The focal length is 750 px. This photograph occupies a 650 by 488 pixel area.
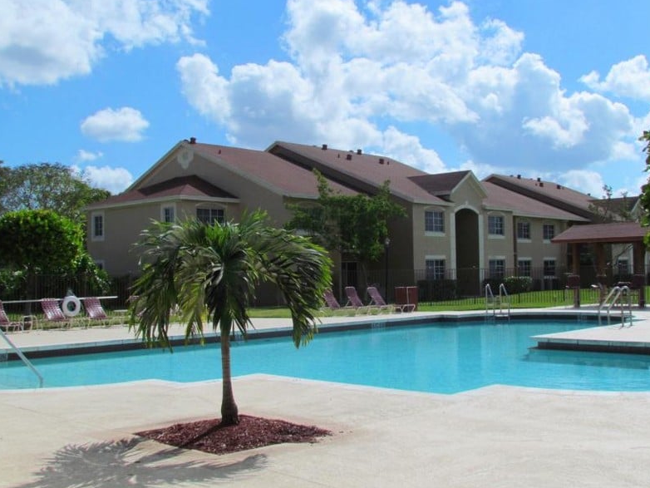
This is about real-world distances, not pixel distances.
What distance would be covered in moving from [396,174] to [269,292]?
11991mm

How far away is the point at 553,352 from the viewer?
16303mm

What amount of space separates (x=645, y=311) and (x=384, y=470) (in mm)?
21985

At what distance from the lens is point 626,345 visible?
1517 centimetres

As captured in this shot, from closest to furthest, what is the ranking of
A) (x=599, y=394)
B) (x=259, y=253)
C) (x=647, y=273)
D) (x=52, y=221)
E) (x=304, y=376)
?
(x=259, y=253)
(x=599, y=394)
(x=304, y=376)
(x=52, y=221)
(x=647, y=273)

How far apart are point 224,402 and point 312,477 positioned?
2167 mm

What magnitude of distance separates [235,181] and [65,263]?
8.96m

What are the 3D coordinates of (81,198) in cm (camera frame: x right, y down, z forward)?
(-1545, -291, 4738)

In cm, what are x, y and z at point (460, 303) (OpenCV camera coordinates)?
(588, 260, 3243)

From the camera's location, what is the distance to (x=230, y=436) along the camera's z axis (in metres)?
7.14

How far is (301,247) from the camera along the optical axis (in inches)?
301

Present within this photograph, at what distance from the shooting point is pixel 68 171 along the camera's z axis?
47.0m

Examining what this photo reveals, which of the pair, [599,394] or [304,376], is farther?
[304,376]

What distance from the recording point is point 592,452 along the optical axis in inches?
246

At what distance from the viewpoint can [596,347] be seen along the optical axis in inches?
616

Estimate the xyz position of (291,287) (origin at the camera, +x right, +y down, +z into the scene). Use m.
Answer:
(-0.34, 0.44, 7.54)

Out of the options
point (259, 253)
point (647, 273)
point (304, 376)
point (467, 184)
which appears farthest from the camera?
point (647, 273)

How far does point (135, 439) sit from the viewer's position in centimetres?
723

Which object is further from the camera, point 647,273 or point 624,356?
point 647,273

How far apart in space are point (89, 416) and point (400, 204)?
92.8ft

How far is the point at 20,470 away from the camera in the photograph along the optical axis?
6.03 meters

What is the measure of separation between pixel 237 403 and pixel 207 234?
278 cm
